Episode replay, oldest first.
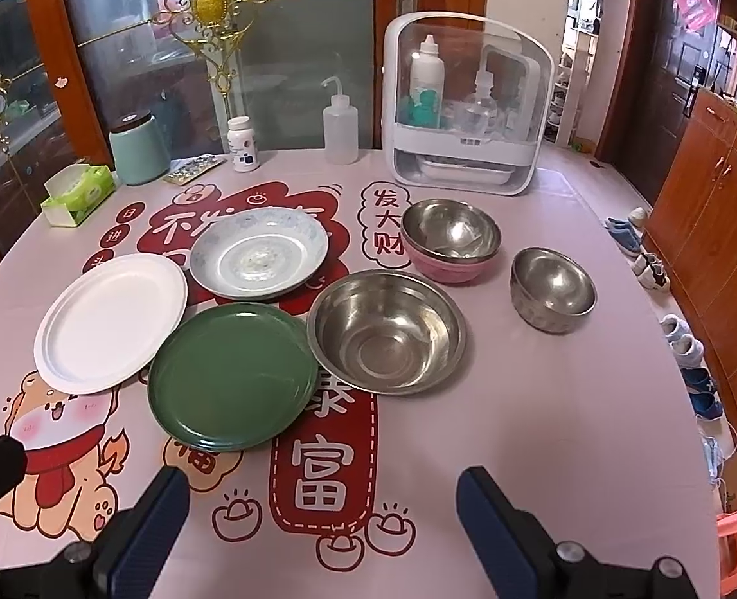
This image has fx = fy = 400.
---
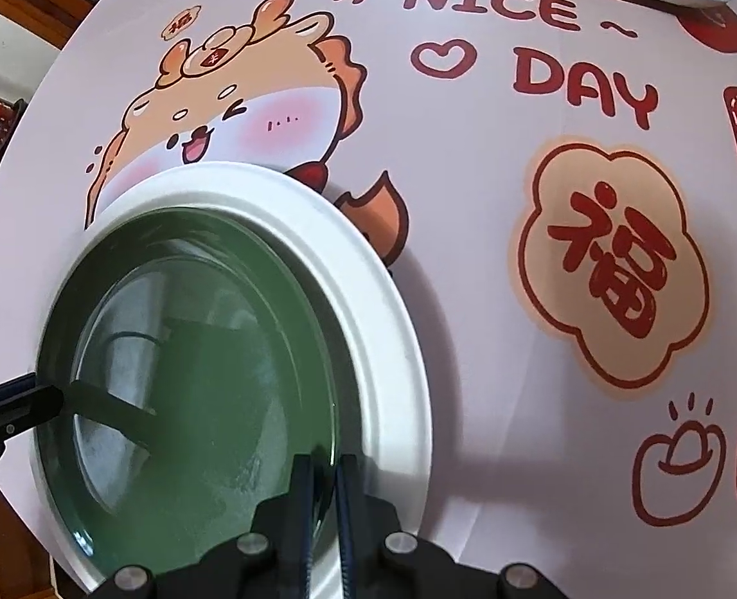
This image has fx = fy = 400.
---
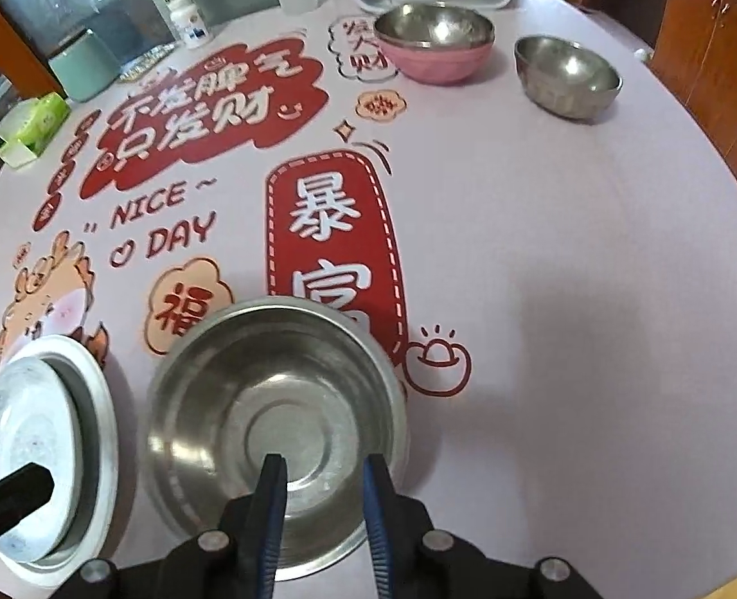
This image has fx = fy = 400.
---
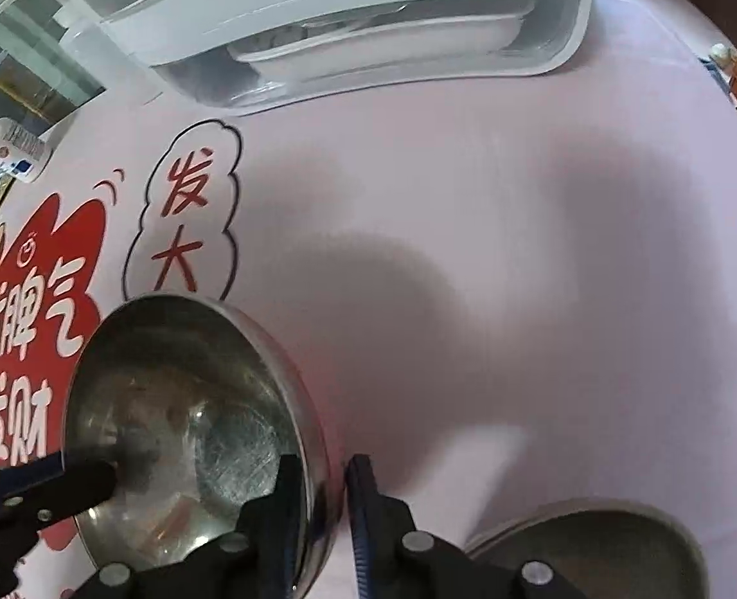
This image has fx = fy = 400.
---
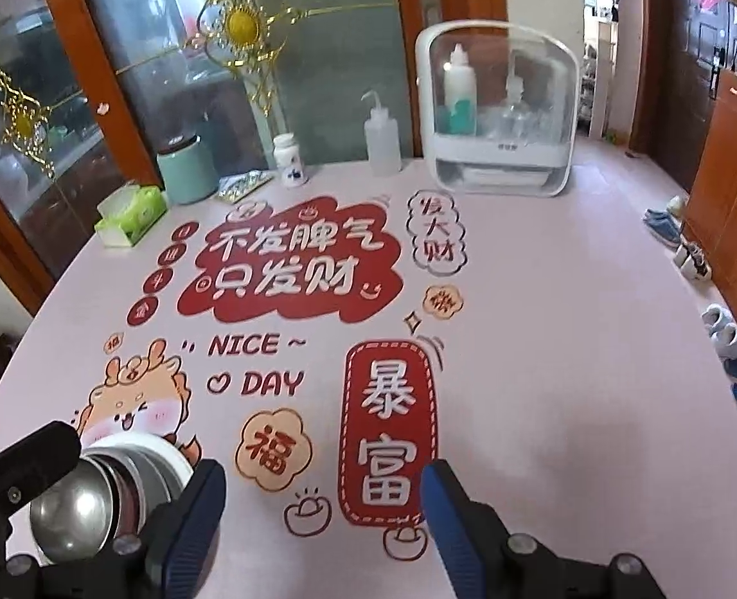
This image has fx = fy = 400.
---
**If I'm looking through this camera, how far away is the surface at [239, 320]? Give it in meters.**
0.499

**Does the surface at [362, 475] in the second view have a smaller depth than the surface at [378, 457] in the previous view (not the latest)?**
yes

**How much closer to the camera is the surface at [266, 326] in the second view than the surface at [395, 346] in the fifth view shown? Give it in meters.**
0.308

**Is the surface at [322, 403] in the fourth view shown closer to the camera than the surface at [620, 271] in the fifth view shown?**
yes

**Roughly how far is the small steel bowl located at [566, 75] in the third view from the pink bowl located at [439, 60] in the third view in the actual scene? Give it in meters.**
0.138

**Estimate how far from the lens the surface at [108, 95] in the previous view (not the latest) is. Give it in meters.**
0.315

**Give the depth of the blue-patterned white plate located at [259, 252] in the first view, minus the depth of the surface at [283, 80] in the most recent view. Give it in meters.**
-0.197

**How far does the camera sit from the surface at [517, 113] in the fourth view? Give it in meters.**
0.195

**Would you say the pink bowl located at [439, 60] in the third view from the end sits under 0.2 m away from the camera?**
no

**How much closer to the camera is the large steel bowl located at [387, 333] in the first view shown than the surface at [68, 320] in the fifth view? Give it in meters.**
0.121

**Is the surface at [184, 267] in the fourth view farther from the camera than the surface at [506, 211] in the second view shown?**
yes

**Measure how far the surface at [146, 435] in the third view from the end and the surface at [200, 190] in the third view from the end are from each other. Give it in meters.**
0.241

